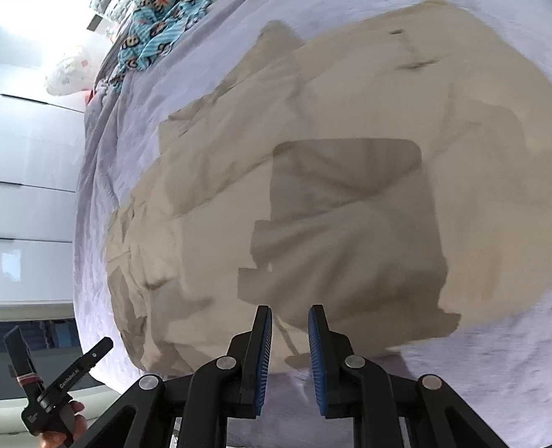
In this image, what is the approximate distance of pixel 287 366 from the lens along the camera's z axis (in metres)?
0.169

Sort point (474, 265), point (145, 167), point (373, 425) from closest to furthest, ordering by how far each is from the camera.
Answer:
1. point (373, 425)
2. point (474, 265)
3. point (145, 167)

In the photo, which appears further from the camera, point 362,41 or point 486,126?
point 362,41

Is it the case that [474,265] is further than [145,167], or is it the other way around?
[145,167]

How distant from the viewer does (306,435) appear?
0.536 feet

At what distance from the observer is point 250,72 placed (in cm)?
25.5

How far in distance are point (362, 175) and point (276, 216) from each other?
72 mm

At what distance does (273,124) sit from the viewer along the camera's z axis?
0.212 meters

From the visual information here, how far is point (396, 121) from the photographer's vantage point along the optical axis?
0.545 feet

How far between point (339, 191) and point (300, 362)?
128mm

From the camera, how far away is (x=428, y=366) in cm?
12.7

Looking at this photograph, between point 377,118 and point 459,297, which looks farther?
point 377,118

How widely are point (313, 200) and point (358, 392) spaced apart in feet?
0.478

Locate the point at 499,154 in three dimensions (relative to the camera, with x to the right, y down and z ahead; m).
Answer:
(0.150, -0.053, 0.121)

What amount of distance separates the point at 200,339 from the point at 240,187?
0.141 meters

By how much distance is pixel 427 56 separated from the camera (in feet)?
0.515

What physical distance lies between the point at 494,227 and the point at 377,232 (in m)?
0.080

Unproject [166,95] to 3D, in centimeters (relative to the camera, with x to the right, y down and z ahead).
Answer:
(-22.5, -26.8, 44.6)

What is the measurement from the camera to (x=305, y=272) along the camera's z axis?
175mm

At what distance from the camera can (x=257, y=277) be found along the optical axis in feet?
0.638

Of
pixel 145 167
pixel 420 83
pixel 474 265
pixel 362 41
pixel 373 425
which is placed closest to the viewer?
pixel 373 425

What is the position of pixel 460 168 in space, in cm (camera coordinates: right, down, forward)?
(12.2, -4.1, 13.8)

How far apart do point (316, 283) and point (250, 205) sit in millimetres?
86
